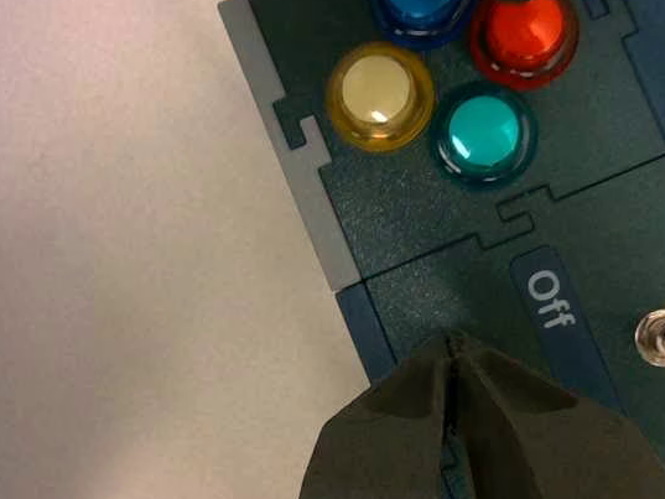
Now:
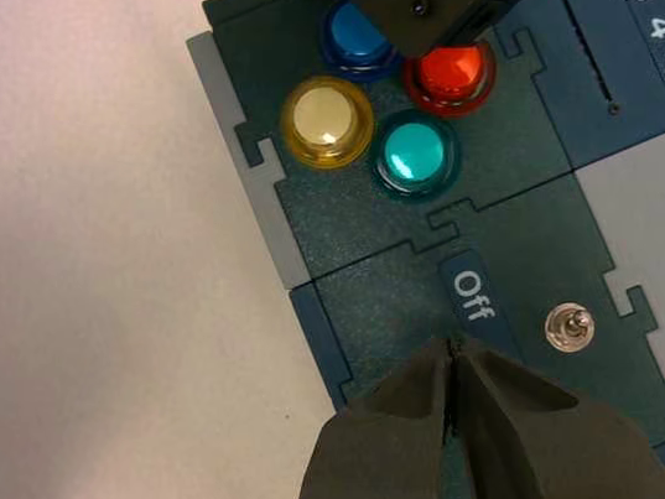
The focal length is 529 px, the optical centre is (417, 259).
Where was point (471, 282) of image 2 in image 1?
[547, 284]
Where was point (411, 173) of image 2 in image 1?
[478, 157]
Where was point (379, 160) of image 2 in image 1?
[440, 141]
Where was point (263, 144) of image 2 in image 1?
[305, 123]
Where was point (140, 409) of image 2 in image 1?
[169, 412]
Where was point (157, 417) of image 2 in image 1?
[188, 422]
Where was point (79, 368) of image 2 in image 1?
[105, 368]
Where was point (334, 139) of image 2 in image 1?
[388, 117]
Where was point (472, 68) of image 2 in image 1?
[550, 31]
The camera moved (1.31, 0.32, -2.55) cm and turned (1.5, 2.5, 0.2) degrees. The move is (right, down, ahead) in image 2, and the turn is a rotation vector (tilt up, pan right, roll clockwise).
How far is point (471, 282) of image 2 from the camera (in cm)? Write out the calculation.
Same point in image 1: (547, 284)
Lens distortion: small
Without the rotation = (547, 284) rotated by (-1.5, -2.5, -0.2) degrees = (523, 297)
Shift in x = 523 - 471 = 52 px
Pixels from centre = 523 - 417 = 106 px
Depth = (focal length * move right - pixels from centre * move ahead) / shift = (529 * 1.31 - 106 * (-2.55)) / 52 = (692.99 - (-270.3)) / 52 = 963.29 / 52 = 18.5 cm
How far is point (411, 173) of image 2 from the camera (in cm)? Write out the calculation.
Same point in image 1: (478, 157)
Lens distortion: small
Without the rotation = (478, 157) rotated by (-1.5, -2.5, -0.2) degrees = (454, 172)
Shift in x = 454 - 411 = 43 px
Pixels from centre = 454 - 417 = 37 px
Depth = (focal length * move right - pixels from centre * move ahead) / shift = (529 * 1.31 - 37 * (-2.55)) / 43 = (692.99 - (-94.35)) / 43 = 787.34 / 43 = 18.3 cm
